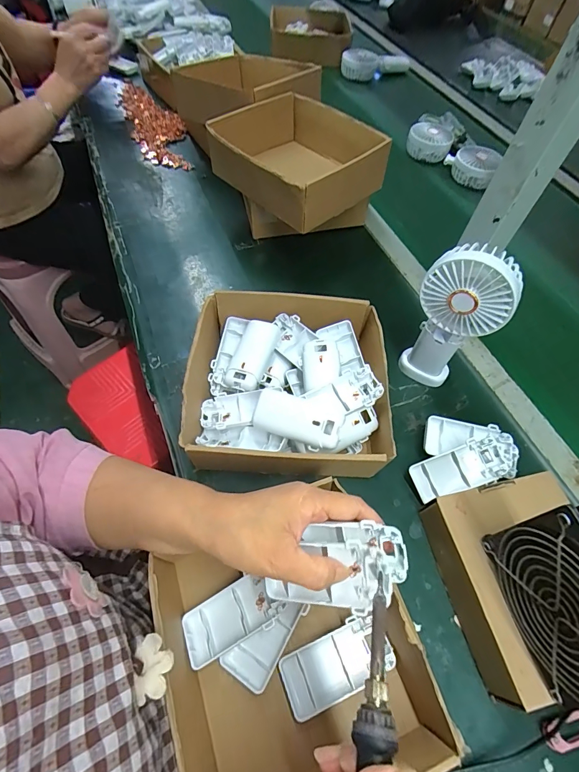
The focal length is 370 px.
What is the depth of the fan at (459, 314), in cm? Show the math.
Opposite edges: (400, 369), (513, 257)
Physical size ≈ 17.6 cm
Size in pixels = √((513 - 400)² + (369 - 257)²) = 159 px
Distance = focal length × physical size / size in pixels = 370 × 17.6 / 159 = 41.0 cm
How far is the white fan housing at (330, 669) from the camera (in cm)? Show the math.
Opposite edges: (283, 687), (371, 639)
Physical size ≈ 8.7 cm
Size in pixels = √((371 - 283)² + (687 - 639)²) = 100 px
Distance = focal length × physical size / size in pixels = 370 × 8.7 / 100 = 32.2 cm
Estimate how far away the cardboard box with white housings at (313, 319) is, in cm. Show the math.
Opposite edges: (182, 385), (388, 385)
Physical size ≈ 24.0 cm
Size in pixels = 388 - 182 = 206 px
Distance = focal length × physical size / size in pixels = 370 × 24.0 / 206 = 43.1 cm
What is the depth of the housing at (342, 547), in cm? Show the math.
Opposite edges: (264, 580), (406, 580)
Physical size ≈ 10.5 cm
Size in pixels = 406 - 264 = 142 px
Distance = focal length × physical size / size in pixels = 370 × 10.5 / 142 = 27.4 cm
